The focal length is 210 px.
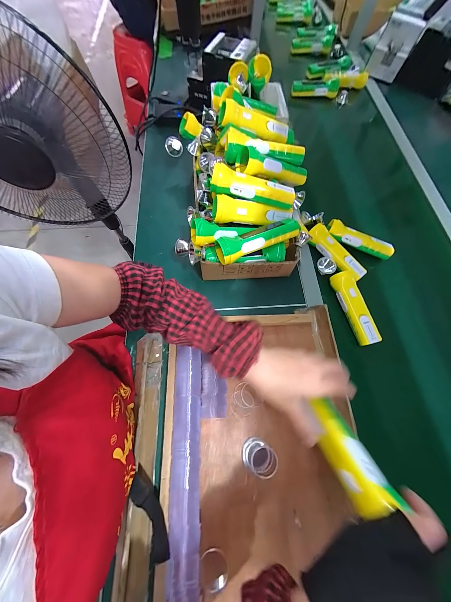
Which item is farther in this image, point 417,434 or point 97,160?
point 417,434

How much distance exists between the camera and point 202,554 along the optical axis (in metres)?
0.323

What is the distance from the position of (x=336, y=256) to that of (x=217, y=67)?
2.111 ft

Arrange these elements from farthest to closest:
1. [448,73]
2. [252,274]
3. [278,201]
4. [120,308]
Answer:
[448,73]
[252,274]
[278,201]
[120,308]

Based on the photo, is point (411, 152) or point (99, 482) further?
point (411, 152)

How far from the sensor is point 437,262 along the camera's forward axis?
41.56 inches

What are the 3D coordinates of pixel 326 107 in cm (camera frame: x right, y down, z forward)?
(41.4, -78.8, 87.2)

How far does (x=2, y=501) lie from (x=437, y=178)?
146.1 centimetres

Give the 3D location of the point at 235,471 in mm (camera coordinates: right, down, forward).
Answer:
(17, 295, 369)

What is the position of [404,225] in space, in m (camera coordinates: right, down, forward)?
(0.913, -0.385, 1.093)

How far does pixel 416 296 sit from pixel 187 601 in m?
1.311

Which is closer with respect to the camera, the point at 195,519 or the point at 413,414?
the point at 195,519

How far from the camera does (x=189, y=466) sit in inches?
13.10

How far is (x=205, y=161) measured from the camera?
49.9cm

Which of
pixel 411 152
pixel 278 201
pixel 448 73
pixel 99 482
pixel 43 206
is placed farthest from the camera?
pixel 411 152

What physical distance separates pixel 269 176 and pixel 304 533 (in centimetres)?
63.8

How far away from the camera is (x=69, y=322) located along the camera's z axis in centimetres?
25.2

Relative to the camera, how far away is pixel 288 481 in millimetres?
371

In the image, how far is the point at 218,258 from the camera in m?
0.432

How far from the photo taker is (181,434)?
0.348 meters

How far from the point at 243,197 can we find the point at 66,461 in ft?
1.450

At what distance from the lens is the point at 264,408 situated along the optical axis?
1.321ft

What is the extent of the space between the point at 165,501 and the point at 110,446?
187mm
